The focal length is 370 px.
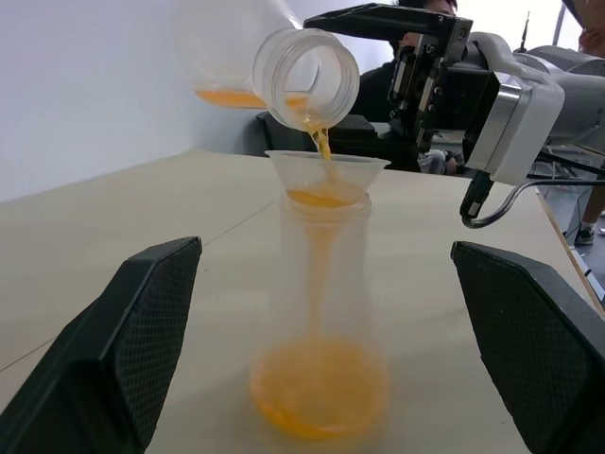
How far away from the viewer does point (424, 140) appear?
196mm

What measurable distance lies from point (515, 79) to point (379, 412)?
0.192 m

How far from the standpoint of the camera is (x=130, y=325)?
62 millimetres

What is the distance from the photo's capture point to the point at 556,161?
0.249 m

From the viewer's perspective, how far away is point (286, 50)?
0.503ft

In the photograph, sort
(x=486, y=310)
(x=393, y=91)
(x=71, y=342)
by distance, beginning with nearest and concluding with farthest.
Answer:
(x=71, y=342) → (x=486, y=310) → (x=393, y=91)

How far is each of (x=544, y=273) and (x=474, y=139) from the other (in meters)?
0.134

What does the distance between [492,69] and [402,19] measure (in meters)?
0.054

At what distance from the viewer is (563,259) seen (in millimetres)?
406

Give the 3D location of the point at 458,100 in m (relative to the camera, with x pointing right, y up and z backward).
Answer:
(0.078, 0.064, -0.186)

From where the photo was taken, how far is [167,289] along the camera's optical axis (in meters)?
0.077

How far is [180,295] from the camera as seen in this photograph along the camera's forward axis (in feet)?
0.276

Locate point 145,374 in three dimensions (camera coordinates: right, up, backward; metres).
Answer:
(-0.028, -0.026, -0.066)

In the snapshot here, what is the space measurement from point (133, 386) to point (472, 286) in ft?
0.253

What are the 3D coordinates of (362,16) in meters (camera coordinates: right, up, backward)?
(0.031, 0.108, -0.189)

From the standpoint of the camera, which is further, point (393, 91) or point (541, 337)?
point (393, 91)

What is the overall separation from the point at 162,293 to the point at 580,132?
10.12 inches

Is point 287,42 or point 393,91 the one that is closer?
point 287,42

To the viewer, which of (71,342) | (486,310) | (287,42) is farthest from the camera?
(287,42)

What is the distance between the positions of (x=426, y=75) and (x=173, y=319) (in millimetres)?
176

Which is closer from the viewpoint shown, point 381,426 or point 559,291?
point 559,291

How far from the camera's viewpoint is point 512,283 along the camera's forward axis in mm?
74

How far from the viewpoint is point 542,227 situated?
498 mm
